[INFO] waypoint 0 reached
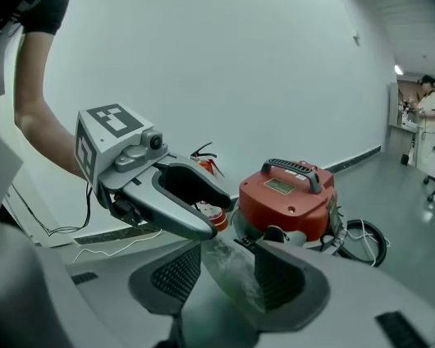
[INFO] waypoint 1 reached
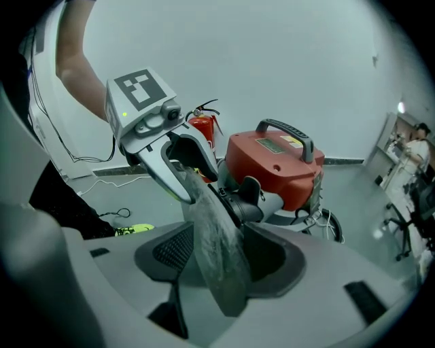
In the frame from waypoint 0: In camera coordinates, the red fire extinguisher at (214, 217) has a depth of 63.7 centimeters.
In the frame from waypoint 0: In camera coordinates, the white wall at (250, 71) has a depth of 49.9 centimeters.
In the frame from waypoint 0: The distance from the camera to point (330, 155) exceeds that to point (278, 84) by 24.0 centimeters.
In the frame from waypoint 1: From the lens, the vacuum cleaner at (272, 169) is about 13.8 centimeters away.
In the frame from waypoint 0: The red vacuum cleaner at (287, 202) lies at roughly 19.8 centimeters from the camera.
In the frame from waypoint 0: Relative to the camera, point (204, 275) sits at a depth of 46.2 centimeters.
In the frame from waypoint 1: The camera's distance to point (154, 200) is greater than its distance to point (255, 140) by 38.7 centimeters.
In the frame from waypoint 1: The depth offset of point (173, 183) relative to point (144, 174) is -65.4 centimeters.
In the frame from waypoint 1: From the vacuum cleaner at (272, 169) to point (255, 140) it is 8.8 centimeters.
